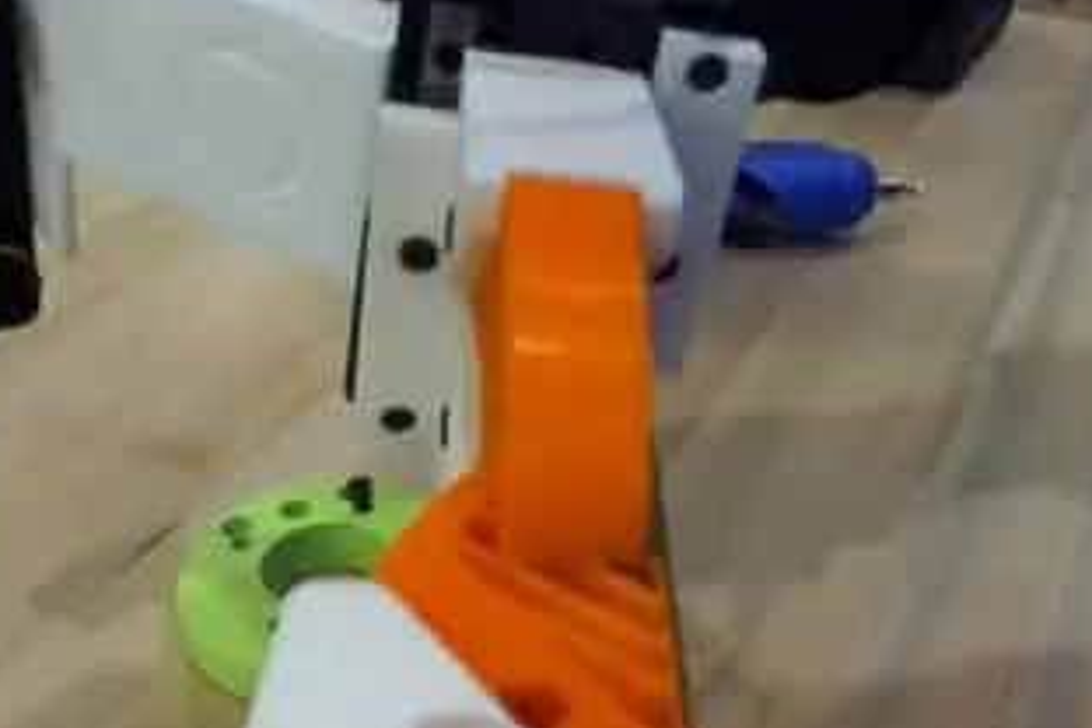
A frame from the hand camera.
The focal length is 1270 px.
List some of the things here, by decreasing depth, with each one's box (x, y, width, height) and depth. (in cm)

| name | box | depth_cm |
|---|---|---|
| blue screwdriver | [724, 140, 196, 108] | 58.9 |
| green plastic ring | [175, 480, 245, 220] | 38.8 |

